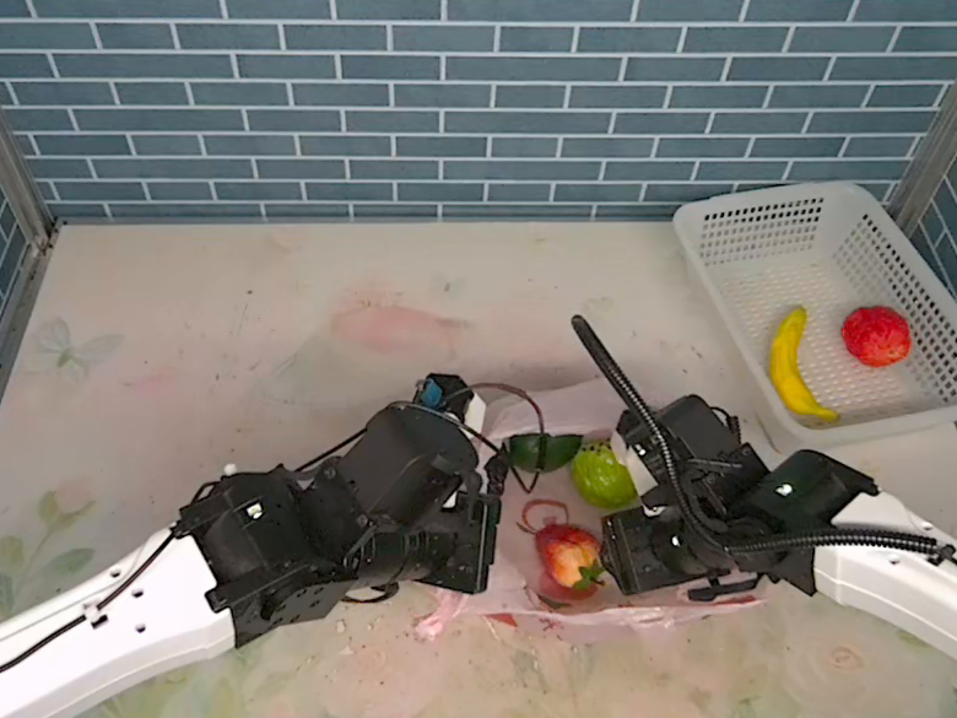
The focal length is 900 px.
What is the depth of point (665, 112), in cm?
114.0
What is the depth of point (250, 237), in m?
1.239
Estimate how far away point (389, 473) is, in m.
0.515
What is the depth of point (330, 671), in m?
0.859
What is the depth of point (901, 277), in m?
1.083
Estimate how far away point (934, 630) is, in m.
0.517
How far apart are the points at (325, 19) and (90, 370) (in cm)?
50.1
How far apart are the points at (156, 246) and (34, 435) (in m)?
0.315
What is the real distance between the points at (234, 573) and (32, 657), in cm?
10.2
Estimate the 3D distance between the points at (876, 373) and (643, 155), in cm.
39.5
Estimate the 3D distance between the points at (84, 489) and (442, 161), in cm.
59.6
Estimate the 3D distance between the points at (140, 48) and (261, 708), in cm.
73.9
